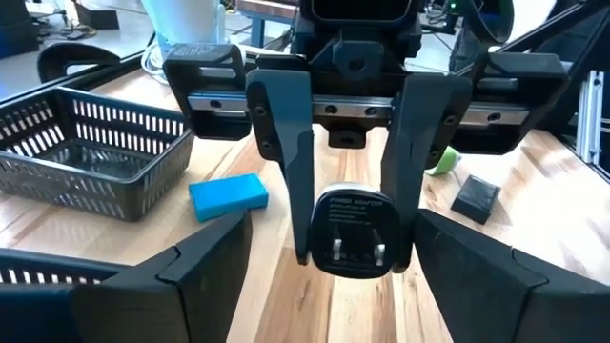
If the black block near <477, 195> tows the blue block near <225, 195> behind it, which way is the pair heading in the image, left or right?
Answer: right
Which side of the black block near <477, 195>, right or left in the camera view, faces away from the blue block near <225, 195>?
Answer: right
